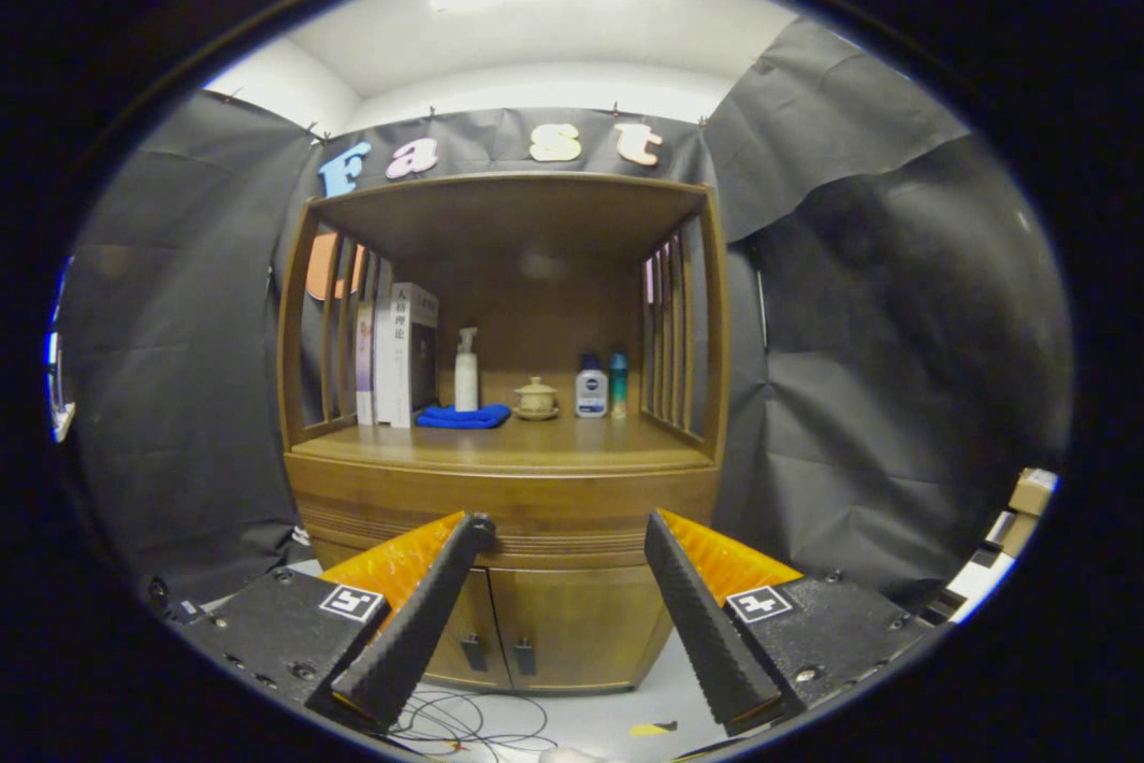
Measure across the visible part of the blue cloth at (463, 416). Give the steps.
Actual size ≈ 15.2 cm
Edges: (418, 418), (507, 415)
Size in the image = √((507 - 418)² + (418 - 415)²) = 89 px
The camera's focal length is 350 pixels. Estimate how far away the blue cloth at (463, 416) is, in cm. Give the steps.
Depth = focal length · actual size / size in the image = 350 · 15.2 / 89 = 59.8 cm
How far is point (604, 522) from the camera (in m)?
0.36
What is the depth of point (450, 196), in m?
0.38
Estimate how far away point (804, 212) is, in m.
0.73
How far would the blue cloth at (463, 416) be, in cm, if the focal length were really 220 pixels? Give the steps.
Depth = focal length · actual size / size in the image = 220 · 15.2 / 89 = 37.6 cm
